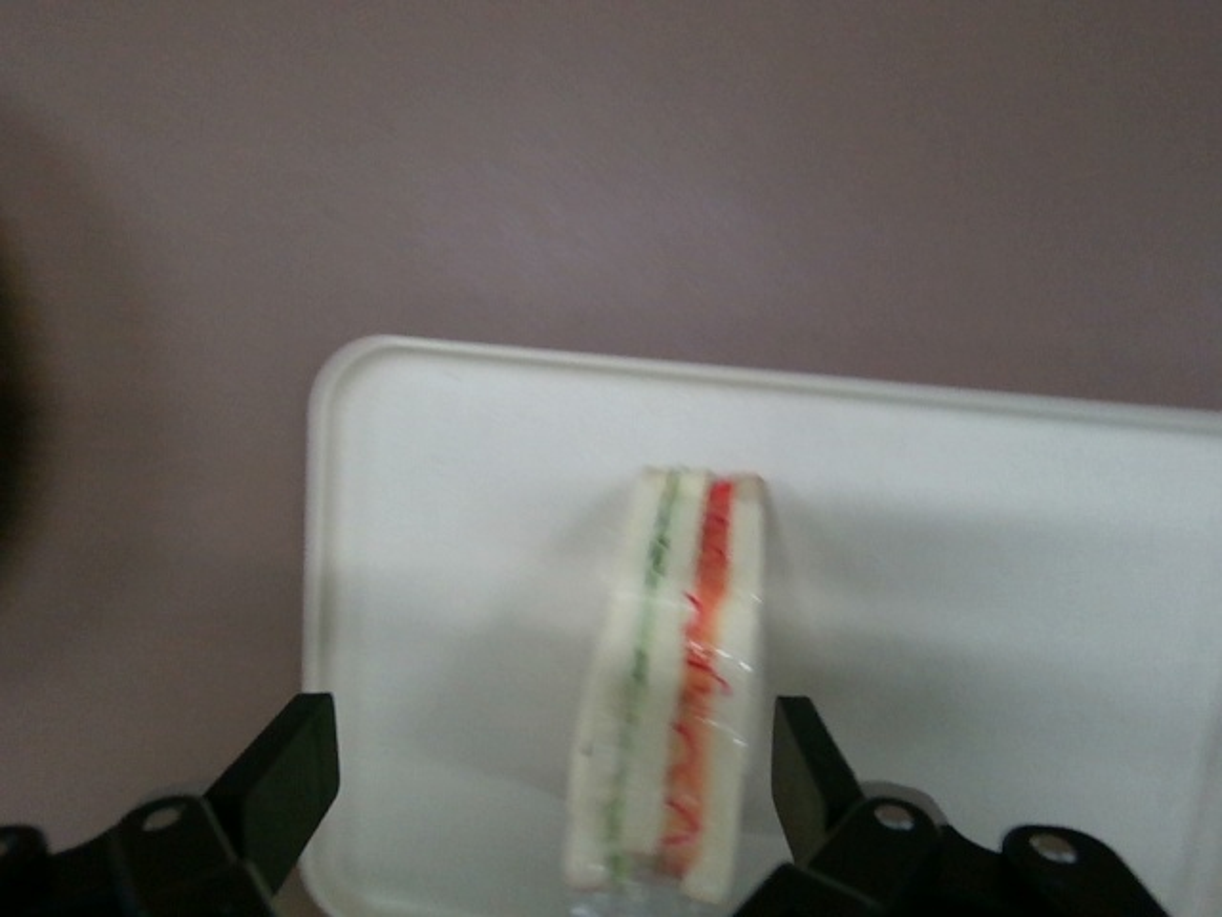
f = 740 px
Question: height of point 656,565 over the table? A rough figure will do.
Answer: roughly 4 cm

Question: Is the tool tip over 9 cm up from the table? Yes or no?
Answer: yes

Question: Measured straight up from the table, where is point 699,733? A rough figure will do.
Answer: roughly 7 cm

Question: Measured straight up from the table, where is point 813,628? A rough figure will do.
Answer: roughly 0 cm

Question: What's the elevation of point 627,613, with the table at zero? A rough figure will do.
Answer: roughly 5 cm

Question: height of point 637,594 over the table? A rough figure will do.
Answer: roughly 4 cm

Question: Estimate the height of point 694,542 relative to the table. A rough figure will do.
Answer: roughly 3 cm

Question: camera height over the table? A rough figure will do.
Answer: roughly 29 cm

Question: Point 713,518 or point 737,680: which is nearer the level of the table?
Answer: point 713,518

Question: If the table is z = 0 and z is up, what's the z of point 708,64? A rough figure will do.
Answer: roughly 0 cm

